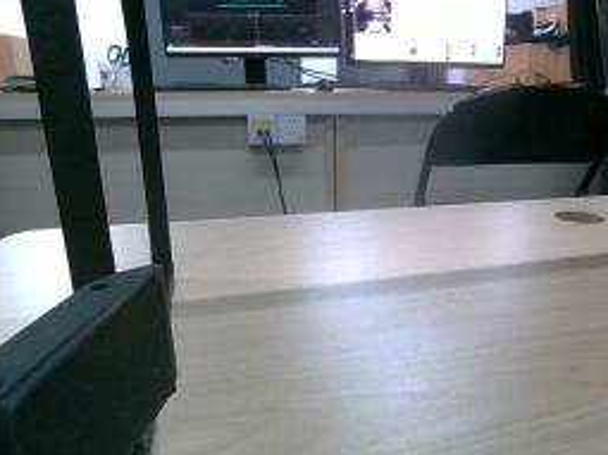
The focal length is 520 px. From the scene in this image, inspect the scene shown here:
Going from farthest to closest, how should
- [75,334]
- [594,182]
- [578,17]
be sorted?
[578,17], [594,182], [75,334]

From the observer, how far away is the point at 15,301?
388mm

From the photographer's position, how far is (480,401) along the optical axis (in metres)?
0.226

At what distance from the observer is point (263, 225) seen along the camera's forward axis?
20.72 inches

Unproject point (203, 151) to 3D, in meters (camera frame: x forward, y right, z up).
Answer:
(1.513, -0.276, 0.214)

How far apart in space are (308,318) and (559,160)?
1.027 meters

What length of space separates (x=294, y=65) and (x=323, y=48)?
0.384 feet

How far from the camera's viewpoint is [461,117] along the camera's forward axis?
3.426 ft

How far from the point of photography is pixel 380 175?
164.6 cm

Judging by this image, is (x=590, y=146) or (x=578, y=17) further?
(x=578, y=17)

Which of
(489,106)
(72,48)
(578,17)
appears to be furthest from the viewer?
(578,17)

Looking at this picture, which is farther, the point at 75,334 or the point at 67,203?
the point at 67,203

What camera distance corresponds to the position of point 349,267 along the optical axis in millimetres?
398

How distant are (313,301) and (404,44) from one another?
162.8 cm

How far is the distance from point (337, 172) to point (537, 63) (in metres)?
1.057

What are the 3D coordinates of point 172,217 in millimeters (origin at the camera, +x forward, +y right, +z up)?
(1549, -371, 26)

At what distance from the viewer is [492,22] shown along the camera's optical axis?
1.789 metres

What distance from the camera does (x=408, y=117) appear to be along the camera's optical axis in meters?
1.615

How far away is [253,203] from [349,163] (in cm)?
31.9

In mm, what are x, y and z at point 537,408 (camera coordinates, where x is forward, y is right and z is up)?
(217, 104, -81)

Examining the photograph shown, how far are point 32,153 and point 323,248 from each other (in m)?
1.243

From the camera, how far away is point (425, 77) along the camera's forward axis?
6.141ft
